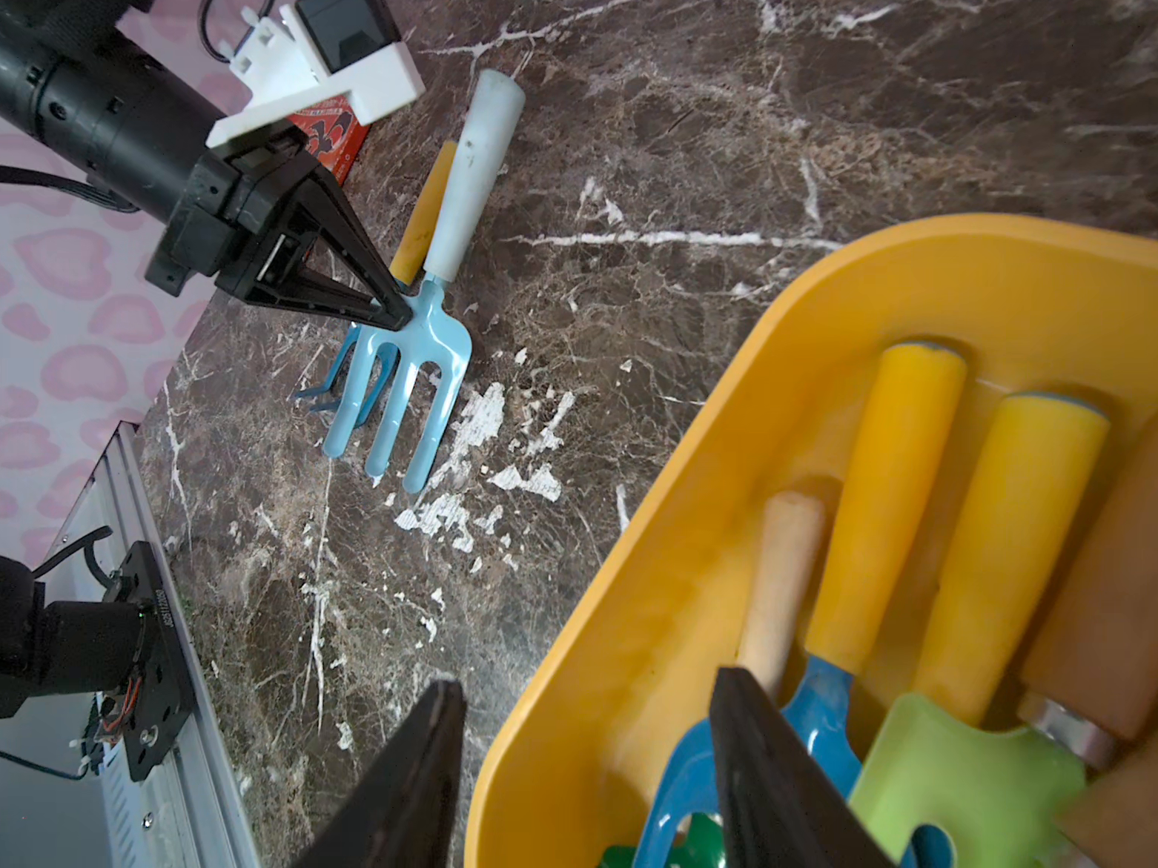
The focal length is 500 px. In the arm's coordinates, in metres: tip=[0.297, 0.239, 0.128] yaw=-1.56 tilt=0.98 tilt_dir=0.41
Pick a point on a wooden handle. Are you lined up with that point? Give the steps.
Wooden handle: at (1085, 677)
Spot straight below the gripper: (743, 686)
Offset right in the picture ≈ 0.091 m
Offset up in the picture ≈ 0.006 m
Picture right, in the arm's axes = (cos(yaw), sin(yaw)) = (cos(-1.56), sin(-1.56)) = (0.011, -1.000)
Picture up, in the arm's axes = (-sin(yaw), cos(yaw)) = (1.000, 0.011)
Move = offset right * picture right + offset up * picture up = 0.091 * (0.011, -1.000) + 0.006 * (1.000, 0.011) = (0.007, -0.091) m
Target = tip + move = (0.297, 0.239) + (0.007, -0.091) = (0.304, 0.148) m
Distance to move = sqrt(0.007^2 + (-0.091)^2) = 0.091 m
Lined up (within 0.02 m)? 0.091 >= 0.02, so no
